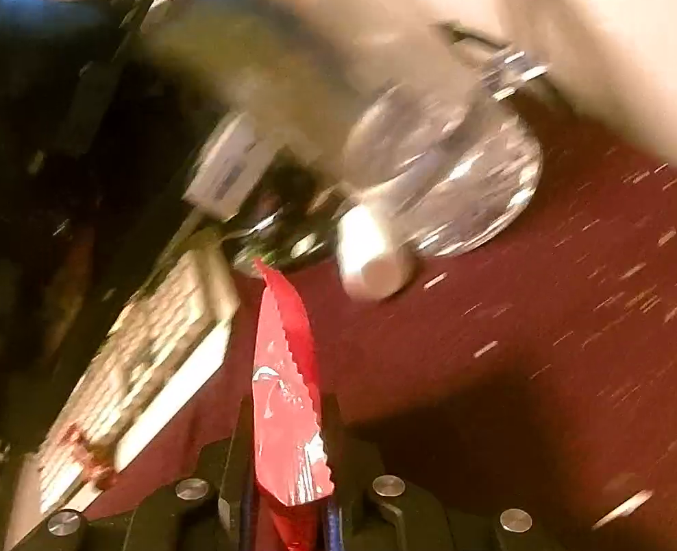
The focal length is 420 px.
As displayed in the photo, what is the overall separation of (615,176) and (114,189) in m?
0.393

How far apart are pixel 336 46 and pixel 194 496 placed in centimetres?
12.8

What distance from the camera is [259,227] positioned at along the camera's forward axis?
0.282 meters

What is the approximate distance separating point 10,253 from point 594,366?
0.479m

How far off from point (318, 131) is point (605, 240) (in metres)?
0.107

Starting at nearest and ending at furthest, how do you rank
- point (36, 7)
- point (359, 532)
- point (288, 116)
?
point (359, 532) → point (288, 116) → point (36, 7)

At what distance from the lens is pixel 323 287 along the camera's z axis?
24.1cm

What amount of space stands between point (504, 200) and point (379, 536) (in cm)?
13.7

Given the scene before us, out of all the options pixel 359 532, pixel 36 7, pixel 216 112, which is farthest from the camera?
pixel 216 112

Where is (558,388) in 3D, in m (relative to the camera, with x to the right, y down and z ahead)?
(0.070, 0.034, 0.116)

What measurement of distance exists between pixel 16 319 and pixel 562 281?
513mm

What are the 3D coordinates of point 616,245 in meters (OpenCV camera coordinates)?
(0.096, -0.011, 0.122)

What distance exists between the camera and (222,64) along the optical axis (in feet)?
0.385

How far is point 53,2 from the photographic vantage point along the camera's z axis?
219mm

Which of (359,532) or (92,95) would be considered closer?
(359,532)

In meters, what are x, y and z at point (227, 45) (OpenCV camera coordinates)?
(-0.032, -0.071, 0.112)

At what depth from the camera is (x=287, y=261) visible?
0.874ft

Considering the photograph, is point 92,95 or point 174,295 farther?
point 174,295

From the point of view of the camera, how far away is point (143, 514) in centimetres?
6.3

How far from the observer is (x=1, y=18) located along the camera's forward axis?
209mm

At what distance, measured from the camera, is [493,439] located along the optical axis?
4.88 inches

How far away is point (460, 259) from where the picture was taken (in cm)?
17.6

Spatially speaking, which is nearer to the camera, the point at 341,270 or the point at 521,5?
the point at 521,5
